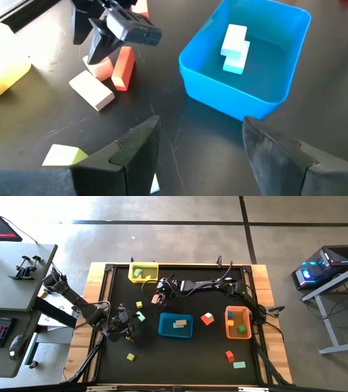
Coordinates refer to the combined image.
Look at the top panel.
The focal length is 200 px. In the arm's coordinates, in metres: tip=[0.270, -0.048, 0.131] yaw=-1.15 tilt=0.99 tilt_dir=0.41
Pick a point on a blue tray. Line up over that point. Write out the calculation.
Blue tray: pixel (200, 80)
Spot straight below the gripper: (193, 183)
Gap right in the picture: about 0.007 m
Gap up in the picture: about 0.098 m
Picture right, in the arm's axes = (cos(yaw), sin(yaw)) = (cos(-1.15), sin(-1.15)) = (0.408, -0.913)
Picture up, in the arm's axes = (-sin(yaw), cos(yaw)) = (0.913, 0.408)
Move = gap right * picture right + gap up * picture up = 0.007 * (0.408, -0.913) + 0.098 * (0.913, 0.408) = (0.092, 0.034) m
Goal = tip + move = (0.270, -0.048) + (0.092, 0.034) = (0.362, -0.014) m
Length of the move = sqrt(0.092^2 + 0.034^2) = 0.098 m
Lined up before the move (within 0.02 m)? 0.098 >= 0.02, so no
